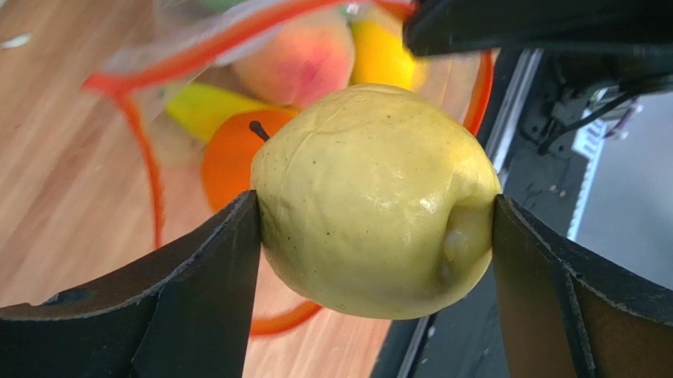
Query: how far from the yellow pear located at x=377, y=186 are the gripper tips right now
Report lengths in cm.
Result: Approximately 2.7 centimeters.
